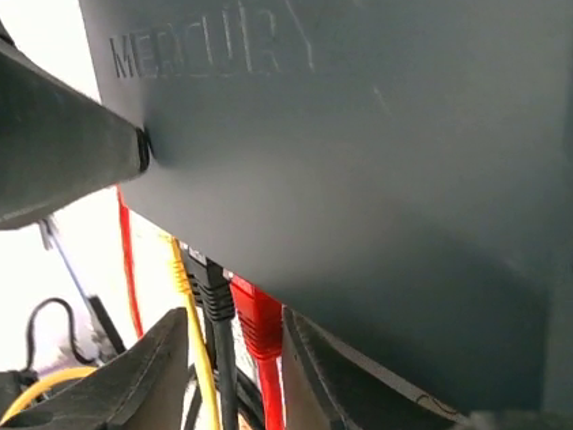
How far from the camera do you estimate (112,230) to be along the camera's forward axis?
13.22 inches

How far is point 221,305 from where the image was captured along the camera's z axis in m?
0.167

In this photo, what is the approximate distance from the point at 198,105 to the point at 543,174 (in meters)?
0.077

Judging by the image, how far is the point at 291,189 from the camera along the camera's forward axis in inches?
3.58

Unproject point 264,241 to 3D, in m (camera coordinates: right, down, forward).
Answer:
(-0.004, 0.005, 0.105)

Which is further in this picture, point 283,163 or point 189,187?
point 189,187

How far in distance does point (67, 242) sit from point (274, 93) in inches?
19.89

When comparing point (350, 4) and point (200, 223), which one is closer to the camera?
point (350, 4)

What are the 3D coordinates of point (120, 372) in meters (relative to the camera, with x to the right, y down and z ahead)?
(-0.030, 0.028, 0.093)

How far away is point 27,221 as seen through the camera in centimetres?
17.0

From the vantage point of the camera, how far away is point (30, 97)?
0.509ft

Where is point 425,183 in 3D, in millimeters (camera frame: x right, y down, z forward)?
(16, -4, 65)

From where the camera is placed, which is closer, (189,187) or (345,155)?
(345,155)

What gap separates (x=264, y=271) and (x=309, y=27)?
50 millimetres

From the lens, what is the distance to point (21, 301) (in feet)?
2.251

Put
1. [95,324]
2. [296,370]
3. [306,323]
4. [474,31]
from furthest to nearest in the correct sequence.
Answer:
[95,324] → [306,323] → [296,370] → [474,31]

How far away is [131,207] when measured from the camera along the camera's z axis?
0.595 feet

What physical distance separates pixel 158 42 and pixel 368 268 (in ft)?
0.253

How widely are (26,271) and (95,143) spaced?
2.001ft

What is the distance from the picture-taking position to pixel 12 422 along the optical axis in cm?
6.6

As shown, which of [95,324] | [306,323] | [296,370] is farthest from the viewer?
[95,324]

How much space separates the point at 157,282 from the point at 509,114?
9.61 inches

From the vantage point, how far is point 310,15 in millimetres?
75
